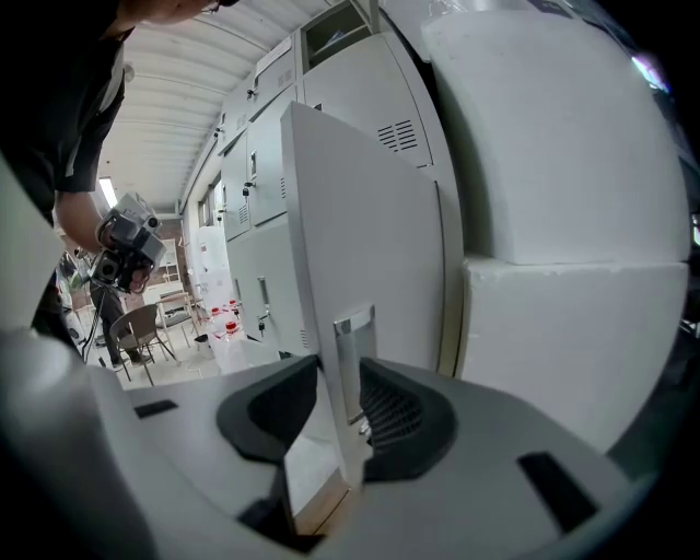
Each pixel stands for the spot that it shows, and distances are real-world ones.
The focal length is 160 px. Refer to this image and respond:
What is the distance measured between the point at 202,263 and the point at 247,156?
1577 mm

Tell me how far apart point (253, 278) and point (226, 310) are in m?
1.114

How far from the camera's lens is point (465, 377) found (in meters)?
0.197

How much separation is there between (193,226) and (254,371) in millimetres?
4555

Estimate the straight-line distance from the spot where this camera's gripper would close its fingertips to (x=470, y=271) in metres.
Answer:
0.200

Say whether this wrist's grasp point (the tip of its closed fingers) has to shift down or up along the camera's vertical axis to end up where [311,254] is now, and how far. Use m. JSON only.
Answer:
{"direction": "up", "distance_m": 0.068}

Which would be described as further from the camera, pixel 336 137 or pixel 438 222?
pixel 438 222

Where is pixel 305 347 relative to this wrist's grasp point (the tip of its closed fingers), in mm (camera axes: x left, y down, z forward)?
(112, 159, 383)

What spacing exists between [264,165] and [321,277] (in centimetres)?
56.0

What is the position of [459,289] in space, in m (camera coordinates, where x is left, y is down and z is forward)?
(-0.198, 0.016, 0.247)

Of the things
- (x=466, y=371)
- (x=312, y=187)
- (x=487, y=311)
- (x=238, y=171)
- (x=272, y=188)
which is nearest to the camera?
(x=312, y=187)

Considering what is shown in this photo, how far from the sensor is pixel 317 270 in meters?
0.100

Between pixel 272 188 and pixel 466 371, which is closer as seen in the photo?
pixel 466 371

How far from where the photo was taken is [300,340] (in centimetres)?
49.5

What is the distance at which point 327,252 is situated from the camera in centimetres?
10.3

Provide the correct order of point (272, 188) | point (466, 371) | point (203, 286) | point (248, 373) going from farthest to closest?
point (203, 286) → point (272, 188) → point (466, 371) → point (248, 373)

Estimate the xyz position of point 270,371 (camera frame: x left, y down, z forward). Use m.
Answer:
(0.036, 0.046, 0.072)

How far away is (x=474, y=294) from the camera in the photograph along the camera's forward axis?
17.9 centimetres

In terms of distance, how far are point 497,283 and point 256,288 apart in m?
0.679

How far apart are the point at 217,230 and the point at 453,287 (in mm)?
2092

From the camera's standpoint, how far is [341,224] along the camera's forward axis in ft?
0.353

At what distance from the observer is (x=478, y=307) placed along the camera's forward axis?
0.582 ft

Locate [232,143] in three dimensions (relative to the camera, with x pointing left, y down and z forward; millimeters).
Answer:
(512, -628, 543)

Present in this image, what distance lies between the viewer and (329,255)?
10.4cm

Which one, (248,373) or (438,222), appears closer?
(248,373)

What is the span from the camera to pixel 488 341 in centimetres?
17.4

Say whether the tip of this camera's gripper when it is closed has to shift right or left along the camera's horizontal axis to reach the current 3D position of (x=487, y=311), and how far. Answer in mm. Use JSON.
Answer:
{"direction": "right", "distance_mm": 192}
